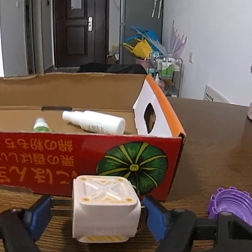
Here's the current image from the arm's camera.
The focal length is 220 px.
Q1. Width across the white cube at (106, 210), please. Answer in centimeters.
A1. 3.6

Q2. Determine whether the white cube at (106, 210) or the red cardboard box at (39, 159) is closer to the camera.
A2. white cube

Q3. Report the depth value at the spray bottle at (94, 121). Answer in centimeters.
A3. 29.2

